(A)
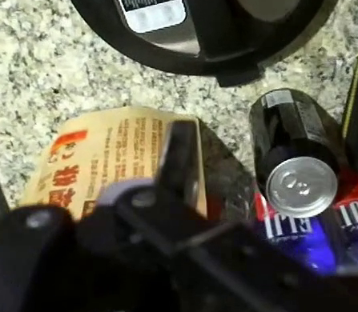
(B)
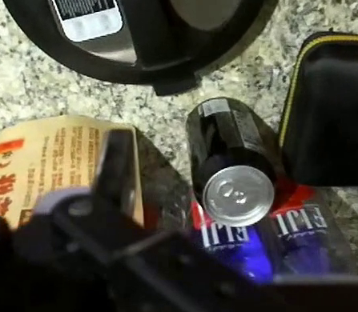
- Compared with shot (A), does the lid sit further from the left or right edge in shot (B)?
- Right.
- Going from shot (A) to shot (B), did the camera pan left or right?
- Right.
